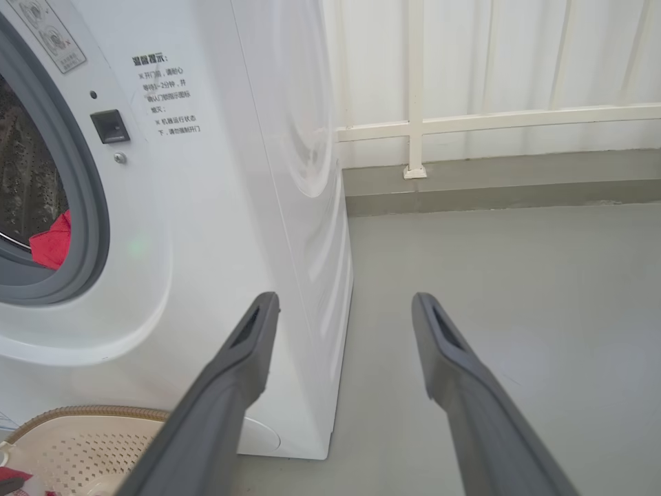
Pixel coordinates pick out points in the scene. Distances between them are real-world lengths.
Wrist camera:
the spot at (290,128) to the spot at (445,170) dist = 961 millimetres
the spot at (462,47) camera range = 1057 millimetres
camera depth of the spot at (301,171) = 386 millimetres
lens-to-spot at (290,128) distance = 349 millimetres
the spot at (438,116) camera range = 1157 millimetres
